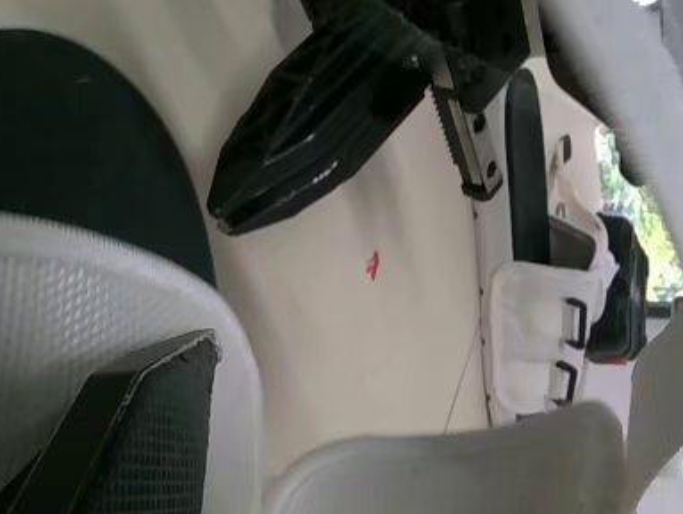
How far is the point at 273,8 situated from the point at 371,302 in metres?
0.130

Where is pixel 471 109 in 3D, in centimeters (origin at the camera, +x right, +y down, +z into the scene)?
(3.7, -4.1, 19.6)

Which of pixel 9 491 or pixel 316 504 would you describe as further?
pixel 316 504

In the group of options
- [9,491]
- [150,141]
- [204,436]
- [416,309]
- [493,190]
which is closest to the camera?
[9,491]

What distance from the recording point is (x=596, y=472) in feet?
0.337

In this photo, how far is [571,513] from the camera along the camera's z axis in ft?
0.331

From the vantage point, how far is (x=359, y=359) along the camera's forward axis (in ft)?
0.959

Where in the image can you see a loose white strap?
[673, 157]

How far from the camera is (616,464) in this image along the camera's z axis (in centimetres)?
10.1

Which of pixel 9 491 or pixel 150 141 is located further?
pixel 150 141

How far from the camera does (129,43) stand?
167 millimetres

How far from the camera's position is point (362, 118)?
18.3cm

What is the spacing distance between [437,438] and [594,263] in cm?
33.6

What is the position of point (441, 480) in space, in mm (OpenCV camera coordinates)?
(17, 38, 115)

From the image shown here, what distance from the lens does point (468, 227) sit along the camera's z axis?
425mm

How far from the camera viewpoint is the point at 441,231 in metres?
0.381

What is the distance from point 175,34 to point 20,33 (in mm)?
56

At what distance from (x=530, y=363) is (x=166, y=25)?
32.7 centimetres
